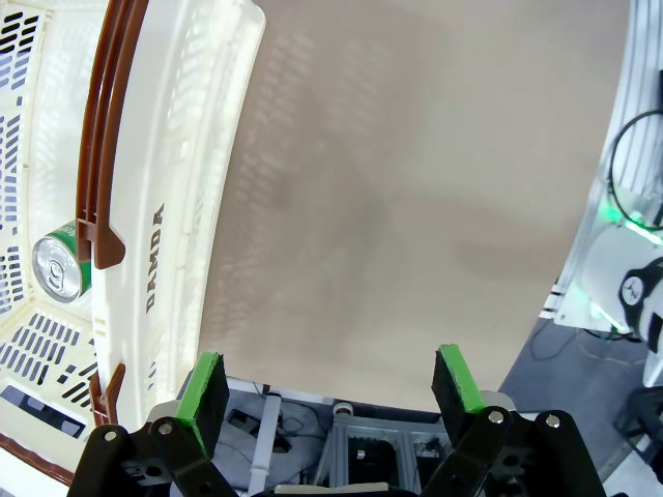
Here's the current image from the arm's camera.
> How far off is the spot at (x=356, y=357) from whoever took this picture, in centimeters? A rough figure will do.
Roughly 39cm.
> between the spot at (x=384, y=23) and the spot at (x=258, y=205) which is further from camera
The spot at (x=258, y=205).
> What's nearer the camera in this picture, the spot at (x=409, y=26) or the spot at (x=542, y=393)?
The spot at (x=409, y=26).
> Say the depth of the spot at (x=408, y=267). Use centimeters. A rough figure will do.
Roughly 35cm.
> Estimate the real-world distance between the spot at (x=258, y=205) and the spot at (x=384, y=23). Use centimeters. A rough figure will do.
Roughly 20cm.
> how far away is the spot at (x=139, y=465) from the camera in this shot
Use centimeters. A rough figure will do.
Roughly 8cm.
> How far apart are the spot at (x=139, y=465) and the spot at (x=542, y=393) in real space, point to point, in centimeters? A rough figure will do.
Roughly 195cm.
